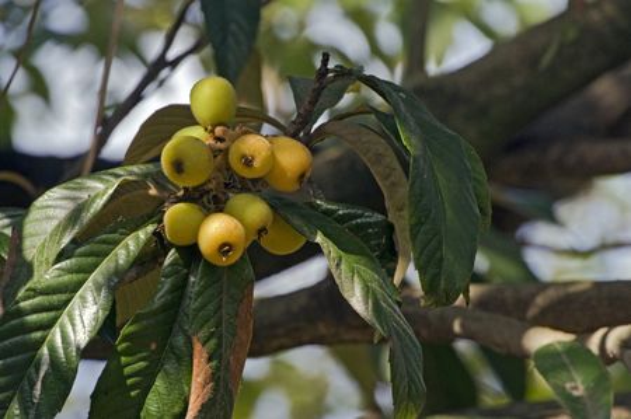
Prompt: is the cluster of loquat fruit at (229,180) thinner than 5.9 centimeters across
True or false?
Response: false

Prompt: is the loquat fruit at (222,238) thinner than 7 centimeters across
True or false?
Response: true

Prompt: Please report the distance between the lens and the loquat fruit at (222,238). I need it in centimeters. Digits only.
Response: 140.6

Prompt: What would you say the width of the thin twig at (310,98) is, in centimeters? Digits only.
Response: 0.8

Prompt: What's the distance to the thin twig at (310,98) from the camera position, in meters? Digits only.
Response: 1.516

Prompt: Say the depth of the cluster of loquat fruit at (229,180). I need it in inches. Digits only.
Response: 57.8

